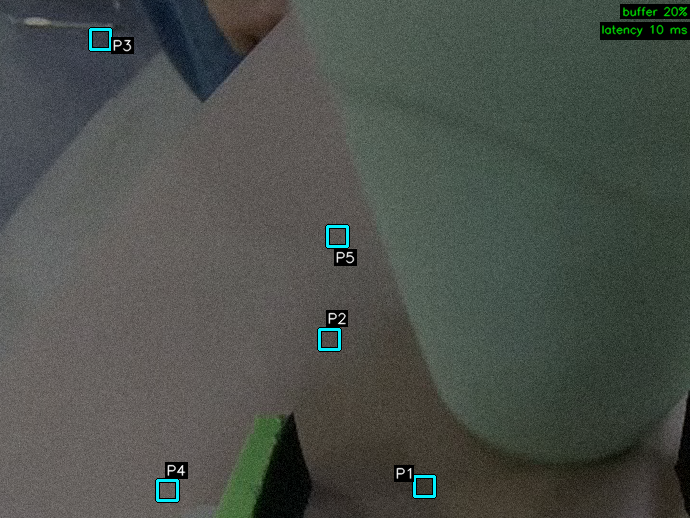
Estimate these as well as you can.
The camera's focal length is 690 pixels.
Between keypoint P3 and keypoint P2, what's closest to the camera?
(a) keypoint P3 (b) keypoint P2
(b)
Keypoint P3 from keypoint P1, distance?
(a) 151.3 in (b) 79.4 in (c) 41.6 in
(b)
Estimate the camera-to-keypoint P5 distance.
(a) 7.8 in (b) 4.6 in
(a)
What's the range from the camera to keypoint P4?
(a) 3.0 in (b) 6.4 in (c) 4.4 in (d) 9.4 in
(b)
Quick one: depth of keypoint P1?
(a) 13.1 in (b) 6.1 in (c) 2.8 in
(b)
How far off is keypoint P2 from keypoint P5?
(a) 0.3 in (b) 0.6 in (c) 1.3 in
(c)
